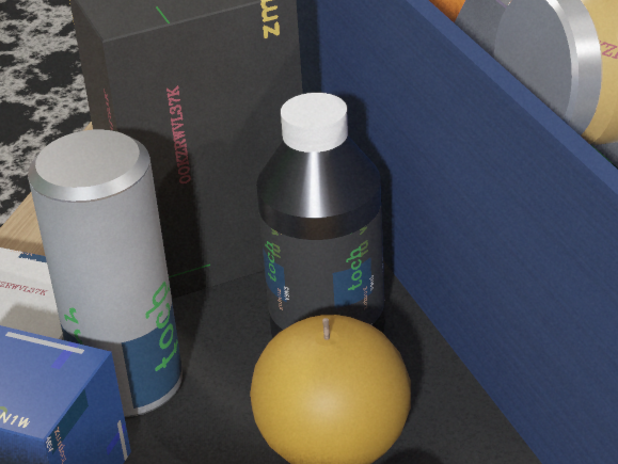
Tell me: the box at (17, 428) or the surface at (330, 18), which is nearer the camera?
box at (17, 428)
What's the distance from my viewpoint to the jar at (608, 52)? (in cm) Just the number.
57.2
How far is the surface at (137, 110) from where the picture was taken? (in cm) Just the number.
65.0
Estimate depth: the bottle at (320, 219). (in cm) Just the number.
62.2
